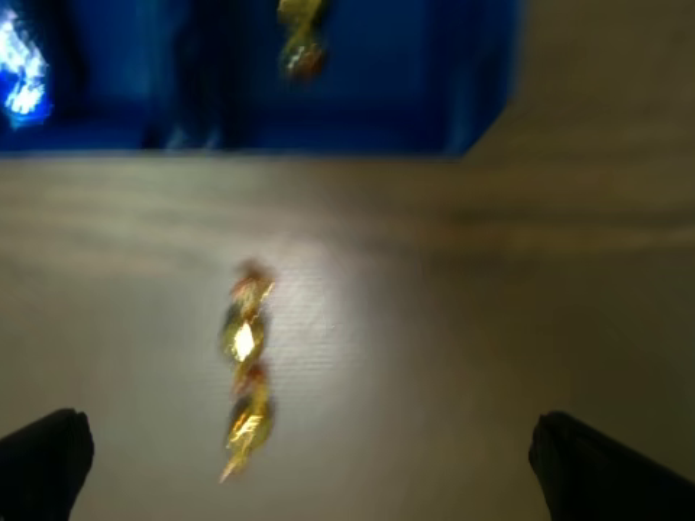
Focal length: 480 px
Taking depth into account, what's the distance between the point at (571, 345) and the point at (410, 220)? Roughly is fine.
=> 4 in
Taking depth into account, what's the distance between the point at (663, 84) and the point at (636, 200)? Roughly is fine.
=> 2 in
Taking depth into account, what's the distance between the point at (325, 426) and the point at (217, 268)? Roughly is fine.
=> 4 in
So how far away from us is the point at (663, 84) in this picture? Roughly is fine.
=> 9 in
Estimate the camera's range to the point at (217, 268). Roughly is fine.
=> 9 in
